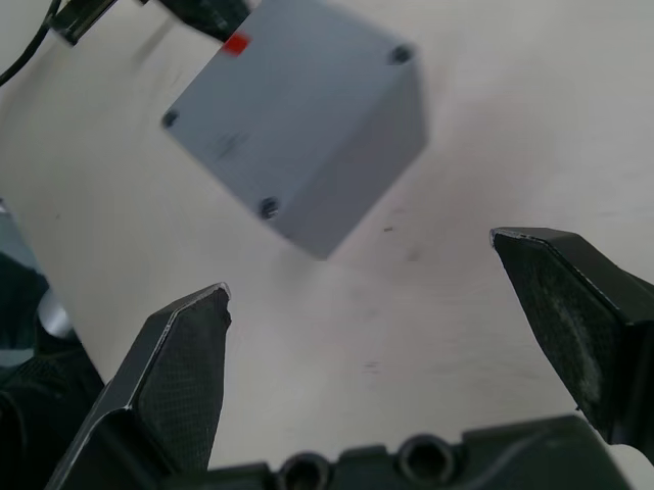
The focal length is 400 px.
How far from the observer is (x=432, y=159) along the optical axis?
180 millimetres

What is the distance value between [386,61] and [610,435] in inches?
4.33

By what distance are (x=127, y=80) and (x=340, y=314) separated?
0.211 metres

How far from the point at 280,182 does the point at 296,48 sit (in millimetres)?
48

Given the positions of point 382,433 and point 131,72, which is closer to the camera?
point 382,433

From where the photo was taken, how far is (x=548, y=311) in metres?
0.081

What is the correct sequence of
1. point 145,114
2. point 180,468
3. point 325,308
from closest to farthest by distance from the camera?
point 180,468 < point 325,308 < point 145,114

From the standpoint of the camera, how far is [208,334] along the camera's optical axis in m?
0.091

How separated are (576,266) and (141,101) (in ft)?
0.837

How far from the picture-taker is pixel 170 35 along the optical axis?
0.259 metres

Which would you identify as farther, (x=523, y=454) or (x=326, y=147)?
(x=326, y=147)

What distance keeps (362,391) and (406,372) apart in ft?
0.063

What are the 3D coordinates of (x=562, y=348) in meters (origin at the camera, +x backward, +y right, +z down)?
(-0.078, 0.046, 0.020)

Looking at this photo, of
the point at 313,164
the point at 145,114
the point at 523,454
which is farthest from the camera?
the point at 145,114

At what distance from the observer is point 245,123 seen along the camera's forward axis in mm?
130

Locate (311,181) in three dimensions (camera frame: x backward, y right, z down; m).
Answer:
(-0.121, -0.005, -0.020)

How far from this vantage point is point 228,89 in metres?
0.134

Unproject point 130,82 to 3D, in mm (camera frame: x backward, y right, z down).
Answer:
(-251, -128, -107)

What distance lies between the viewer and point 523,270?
9.0 cm

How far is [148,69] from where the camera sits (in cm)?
25.2

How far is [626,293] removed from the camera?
2.50 inches

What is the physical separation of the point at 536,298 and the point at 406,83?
80 mm

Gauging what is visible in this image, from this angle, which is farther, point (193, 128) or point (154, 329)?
point (193, 128)
